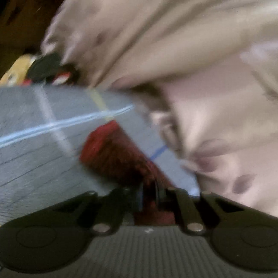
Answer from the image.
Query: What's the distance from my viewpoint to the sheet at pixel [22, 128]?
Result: Looking through the camera, the sheet at pixel [22, 128] is about 12.3 centimeters away.
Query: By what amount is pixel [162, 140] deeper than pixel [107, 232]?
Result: Along the optical axis, pixel [162, 140] is offset behind pixel [107, 232] by 26.7 centimeters.
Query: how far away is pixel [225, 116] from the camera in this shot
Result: From where the picture was taken, pixel [225, 116] is about 32.0 centimeters away.
